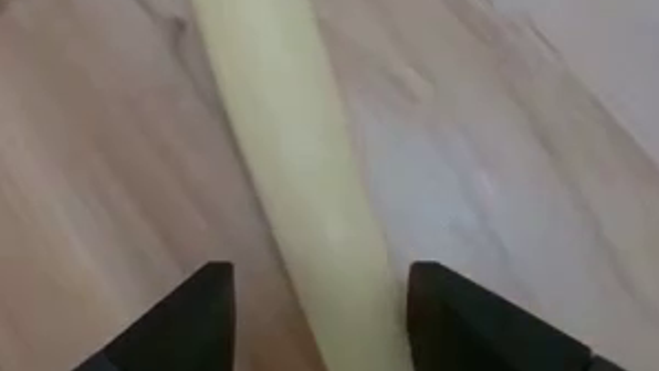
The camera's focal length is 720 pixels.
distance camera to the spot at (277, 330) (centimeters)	12.1
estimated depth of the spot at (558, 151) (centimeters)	12.9
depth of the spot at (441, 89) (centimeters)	13.0
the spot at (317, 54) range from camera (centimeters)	12.6
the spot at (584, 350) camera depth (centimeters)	7.9
